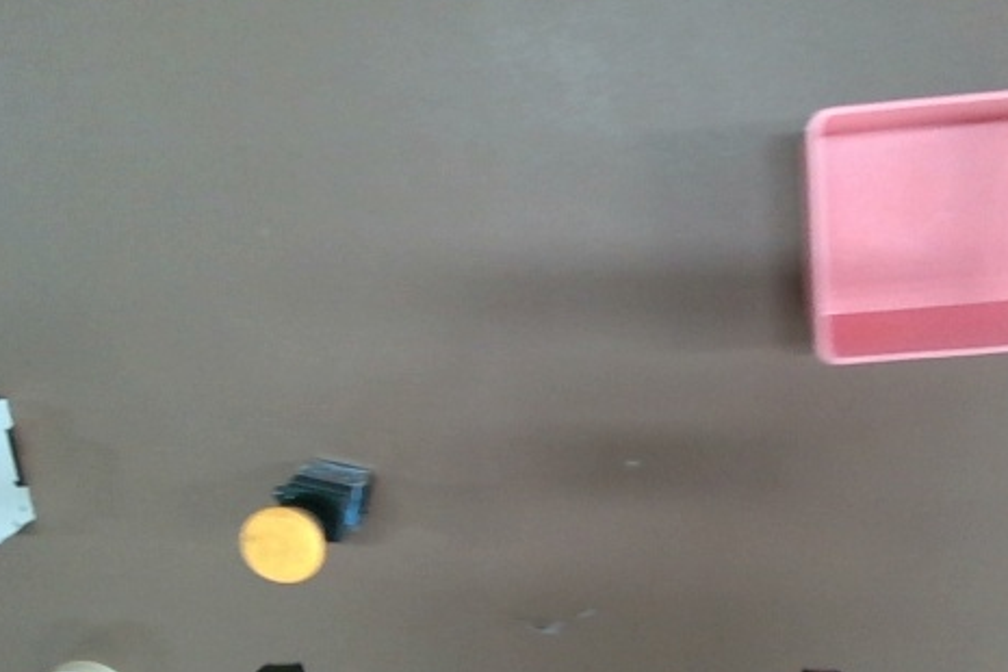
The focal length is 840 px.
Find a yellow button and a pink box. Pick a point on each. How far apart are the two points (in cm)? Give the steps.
Yellow button: pixel (280, 536), depth: about 39.7 cm
Pink box: pixel (989, 222), depth: about 41.7 cm
Difference across the image: about 37.8 cm
Depth difference = 41.7 - 39.7 = 2.0 cm
Total distance = sqrt(difference across the image^2 + depth difference^2) = sqrt(37.8^2 + 2.0^2) = 37.9 cm
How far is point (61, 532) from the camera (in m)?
0.488
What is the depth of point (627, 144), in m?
0.418
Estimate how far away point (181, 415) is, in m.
0.466
